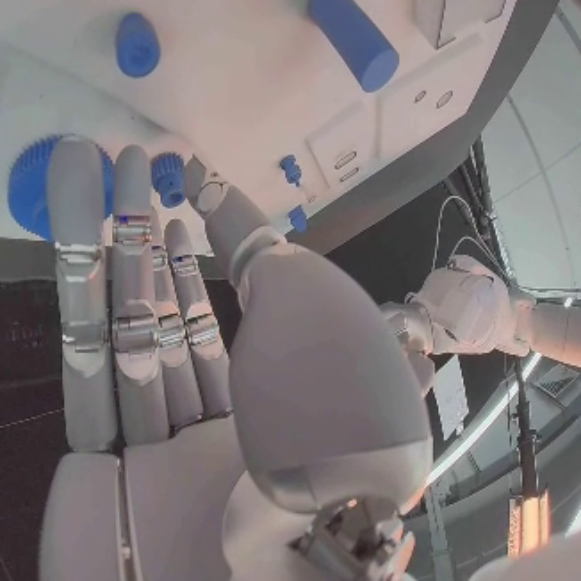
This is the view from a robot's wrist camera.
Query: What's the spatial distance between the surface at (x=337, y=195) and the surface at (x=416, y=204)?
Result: 53.8 cm.
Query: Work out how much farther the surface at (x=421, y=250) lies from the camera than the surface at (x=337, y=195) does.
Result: 42.4 cm.
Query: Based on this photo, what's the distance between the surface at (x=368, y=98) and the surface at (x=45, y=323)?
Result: 80.7 cm.
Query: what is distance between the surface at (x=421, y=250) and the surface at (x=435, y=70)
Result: 68.4 cm.
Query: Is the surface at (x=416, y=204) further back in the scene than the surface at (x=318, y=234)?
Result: Yes.
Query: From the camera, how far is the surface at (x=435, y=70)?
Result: 15.1 cm.
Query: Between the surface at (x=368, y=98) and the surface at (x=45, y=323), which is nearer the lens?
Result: The surface at (x=368, y=98).
